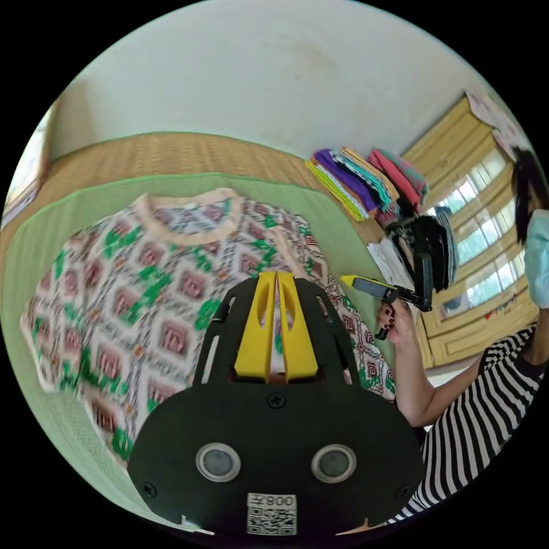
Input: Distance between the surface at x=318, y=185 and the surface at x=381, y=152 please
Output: My estimate is 59.8 centimeters.
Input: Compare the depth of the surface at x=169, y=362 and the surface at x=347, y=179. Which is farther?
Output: Farther: the surface at x=347, y=179
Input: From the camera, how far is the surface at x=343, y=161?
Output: The depth is 56.6 centimeters.
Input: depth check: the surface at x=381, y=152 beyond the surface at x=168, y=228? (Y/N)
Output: Y.
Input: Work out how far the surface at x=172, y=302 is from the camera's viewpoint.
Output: I'd say 19.5 centimeters.
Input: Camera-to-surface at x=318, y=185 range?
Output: Roughly 61.8 centimeters from the viewpoint.
